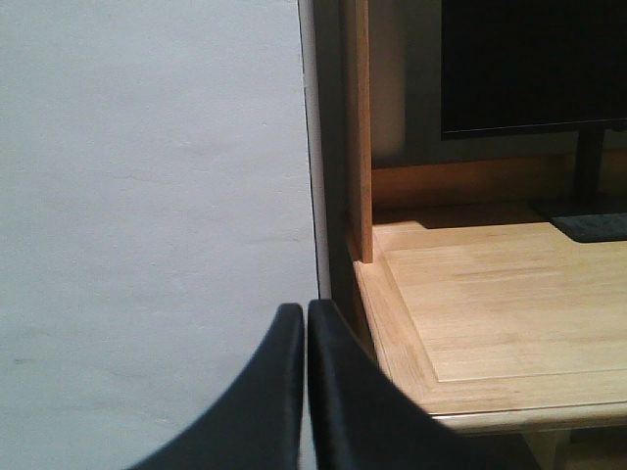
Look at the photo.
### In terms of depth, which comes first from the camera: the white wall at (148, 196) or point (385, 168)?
The white wall at (148, 196)

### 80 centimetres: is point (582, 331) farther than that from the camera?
No

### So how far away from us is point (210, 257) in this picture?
71.0 centimetres

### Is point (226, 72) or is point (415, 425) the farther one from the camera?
Point (226, 72)

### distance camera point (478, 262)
65.8 centimetres

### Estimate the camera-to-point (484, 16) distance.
64.4 centimetres

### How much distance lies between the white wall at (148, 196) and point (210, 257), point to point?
12.2 centimetres

